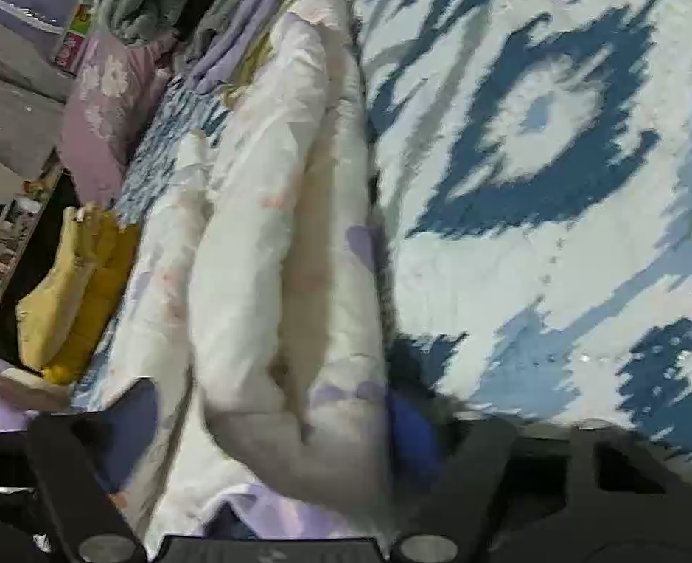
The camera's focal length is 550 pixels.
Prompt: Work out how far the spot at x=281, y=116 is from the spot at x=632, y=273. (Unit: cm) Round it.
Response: 17

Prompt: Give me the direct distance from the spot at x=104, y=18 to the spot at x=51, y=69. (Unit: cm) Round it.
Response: 153

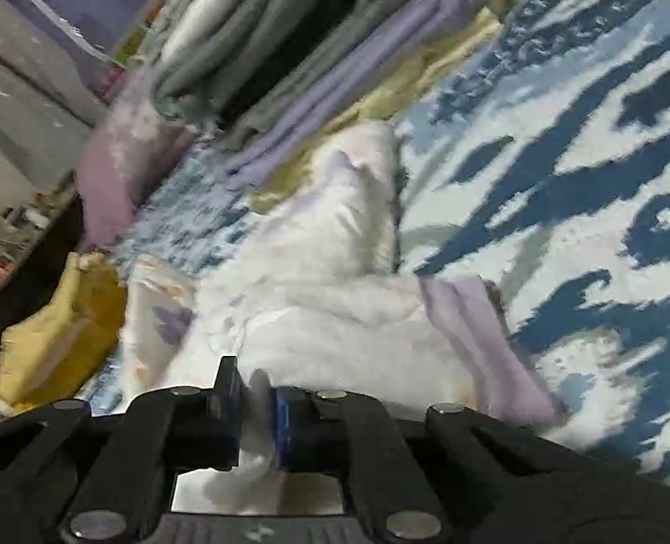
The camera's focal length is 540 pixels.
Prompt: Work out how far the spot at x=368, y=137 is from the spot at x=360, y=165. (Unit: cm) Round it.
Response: 3

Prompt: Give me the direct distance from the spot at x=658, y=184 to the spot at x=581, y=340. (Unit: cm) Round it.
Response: 6

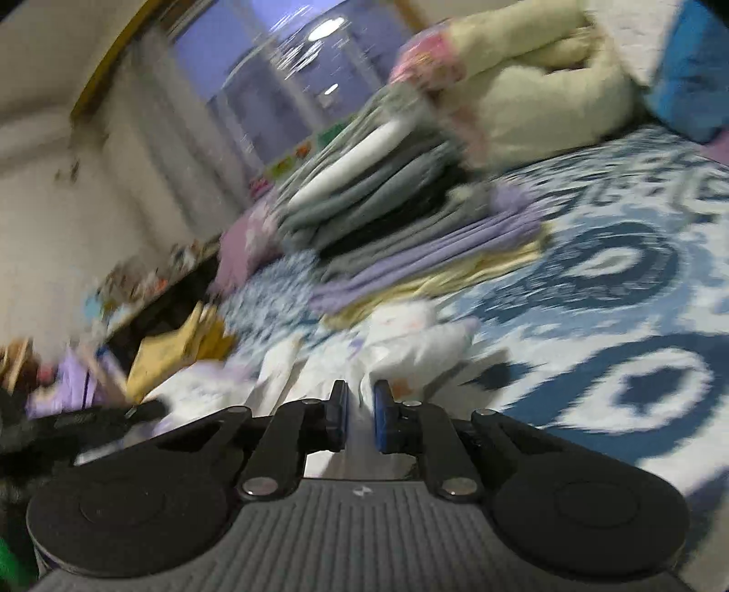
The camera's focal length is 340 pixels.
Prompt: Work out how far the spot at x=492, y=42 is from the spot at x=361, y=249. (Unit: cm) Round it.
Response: 49

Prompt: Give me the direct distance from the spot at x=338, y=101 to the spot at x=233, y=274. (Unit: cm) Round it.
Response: 98

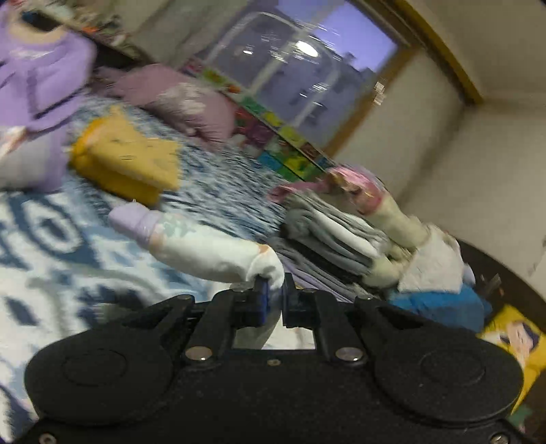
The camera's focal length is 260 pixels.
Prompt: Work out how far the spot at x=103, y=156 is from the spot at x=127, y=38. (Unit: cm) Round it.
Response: 158

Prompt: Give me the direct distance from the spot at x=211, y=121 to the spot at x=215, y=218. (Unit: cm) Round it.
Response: 72

